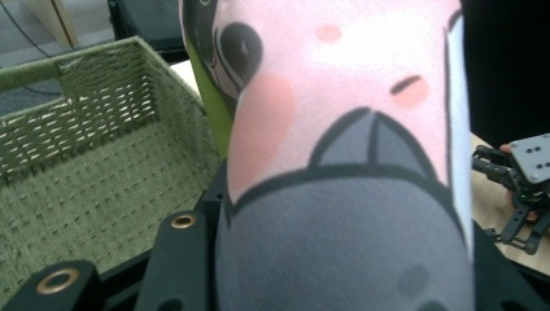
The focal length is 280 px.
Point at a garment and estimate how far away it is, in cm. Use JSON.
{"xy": [335, 75], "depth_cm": 5.6}
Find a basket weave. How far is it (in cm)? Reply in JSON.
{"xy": [109, 160], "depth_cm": 33.3}
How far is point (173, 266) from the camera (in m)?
0.064
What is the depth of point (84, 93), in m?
0.302
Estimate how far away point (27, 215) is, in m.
0.279
